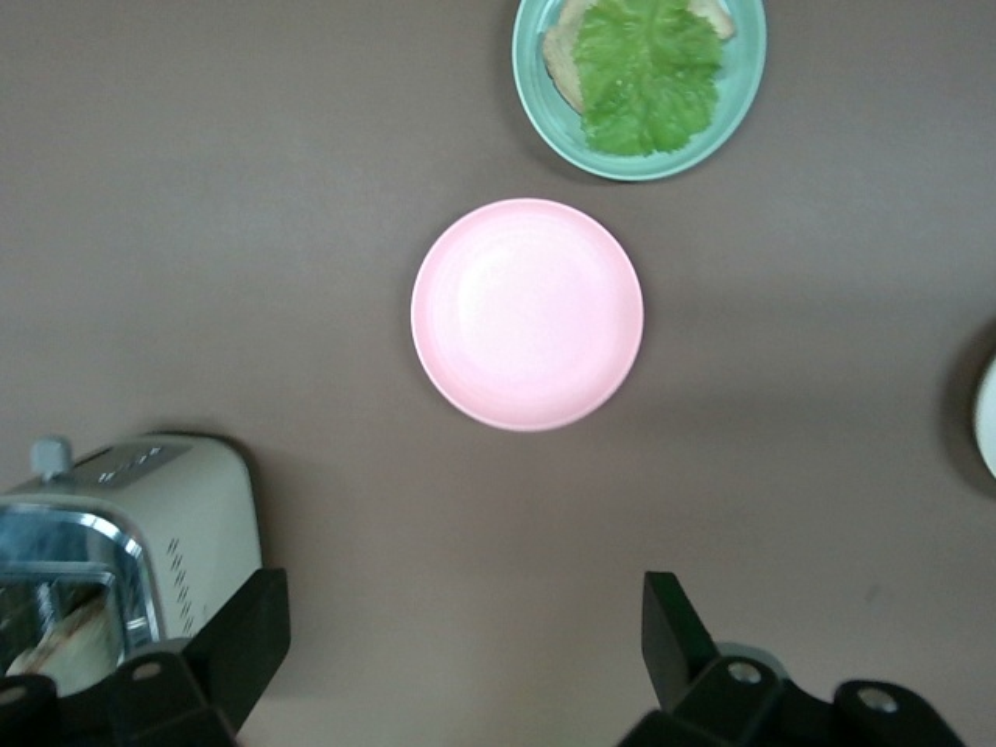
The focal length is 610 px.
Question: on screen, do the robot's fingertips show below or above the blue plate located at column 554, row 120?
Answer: below

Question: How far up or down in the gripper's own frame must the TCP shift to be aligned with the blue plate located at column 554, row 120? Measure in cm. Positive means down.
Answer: -24.8

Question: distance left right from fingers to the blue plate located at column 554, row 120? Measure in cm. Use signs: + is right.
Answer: 5.3

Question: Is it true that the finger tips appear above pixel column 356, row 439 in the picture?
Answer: no

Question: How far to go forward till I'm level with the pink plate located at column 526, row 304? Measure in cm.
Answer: 38.3

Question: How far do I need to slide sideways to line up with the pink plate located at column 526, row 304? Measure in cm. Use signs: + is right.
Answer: 3.1

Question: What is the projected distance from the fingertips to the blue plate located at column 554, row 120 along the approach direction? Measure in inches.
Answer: 14.1

